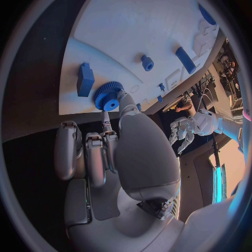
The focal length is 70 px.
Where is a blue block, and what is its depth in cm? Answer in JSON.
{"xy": [85, 78], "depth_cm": 5.5}
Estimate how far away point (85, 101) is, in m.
0.12
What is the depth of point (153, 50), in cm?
7.3
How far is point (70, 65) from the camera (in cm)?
5.5
